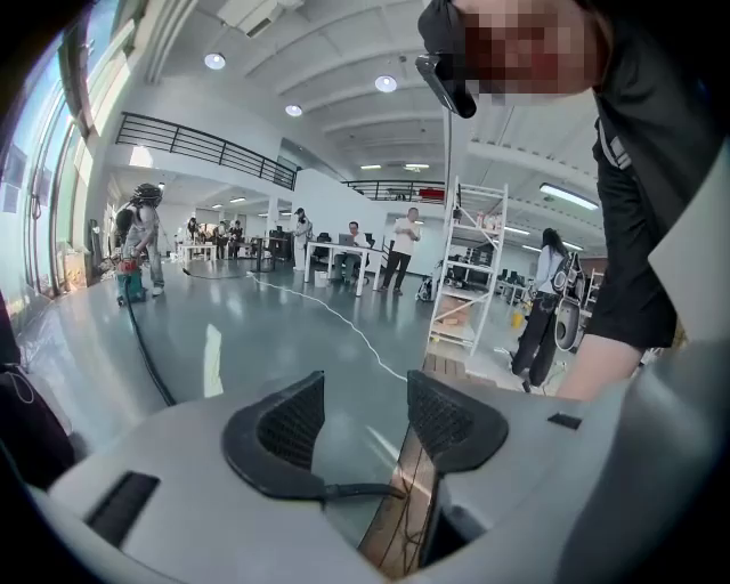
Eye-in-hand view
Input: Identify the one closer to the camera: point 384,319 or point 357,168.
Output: Point 384,319
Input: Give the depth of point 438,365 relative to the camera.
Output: 1.29 metres
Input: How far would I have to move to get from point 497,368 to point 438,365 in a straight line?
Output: 0.99 metres
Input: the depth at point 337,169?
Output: 8.07 metres
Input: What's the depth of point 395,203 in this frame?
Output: 6.09 metres
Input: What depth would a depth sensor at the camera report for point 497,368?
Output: 1.58 metres
